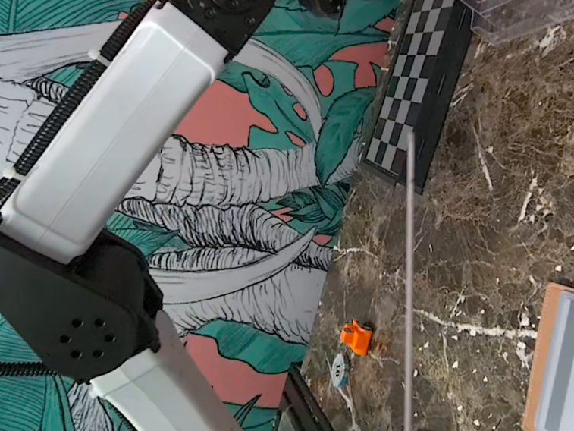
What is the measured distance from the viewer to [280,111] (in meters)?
0.828

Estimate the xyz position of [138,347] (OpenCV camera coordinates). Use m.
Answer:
(-0.101, 0.088, 0.414)

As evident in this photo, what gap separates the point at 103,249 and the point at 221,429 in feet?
0.583

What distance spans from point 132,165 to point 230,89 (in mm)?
452

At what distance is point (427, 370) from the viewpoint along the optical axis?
51.0cm

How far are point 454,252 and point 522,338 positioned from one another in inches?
5.07

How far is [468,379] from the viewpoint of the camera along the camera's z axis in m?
0.445

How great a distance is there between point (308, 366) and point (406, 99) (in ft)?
1.371

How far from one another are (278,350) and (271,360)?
0.69 inches

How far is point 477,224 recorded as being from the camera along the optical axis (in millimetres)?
476

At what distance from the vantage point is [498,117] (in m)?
0.475

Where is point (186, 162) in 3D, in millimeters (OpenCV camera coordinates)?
(-139, -76, 808)

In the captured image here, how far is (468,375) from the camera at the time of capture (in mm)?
446

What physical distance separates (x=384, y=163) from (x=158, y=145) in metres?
0.324

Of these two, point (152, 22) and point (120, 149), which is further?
point (120, 149)

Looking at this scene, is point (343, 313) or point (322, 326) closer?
point (343, 313)

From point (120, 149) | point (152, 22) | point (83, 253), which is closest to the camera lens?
point (152, 22)

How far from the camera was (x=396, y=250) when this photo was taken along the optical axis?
2.050ft

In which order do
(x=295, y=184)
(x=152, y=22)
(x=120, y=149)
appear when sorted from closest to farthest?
(x=152, y=22) < (x=120, y=149) < (x=295, y=184)

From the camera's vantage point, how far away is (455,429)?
0.449 m

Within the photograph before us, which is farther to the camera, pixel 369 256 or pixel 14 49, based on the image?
pixel 14 49

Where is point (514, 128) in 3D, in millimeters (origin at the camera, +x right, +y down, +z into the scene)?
(216, -76, 449)

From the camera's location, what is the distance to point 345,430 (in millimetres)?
649
